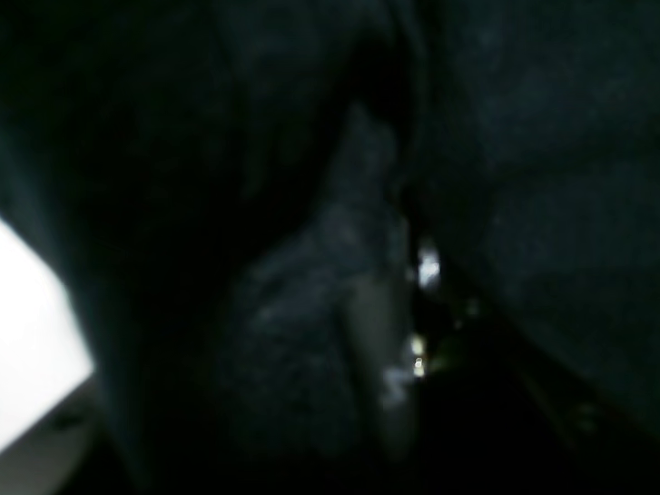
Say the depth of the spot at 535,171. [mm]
~118 mm

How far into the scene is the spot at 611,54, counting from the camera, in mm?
~118 mm

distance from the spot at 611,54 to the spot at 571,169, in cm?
~2.9 cm

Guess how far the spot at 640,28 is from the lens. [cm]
~11.8 cm

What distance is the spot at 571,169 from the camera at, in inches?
~4.7 in

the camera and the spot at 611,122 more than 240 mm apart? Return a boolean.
false

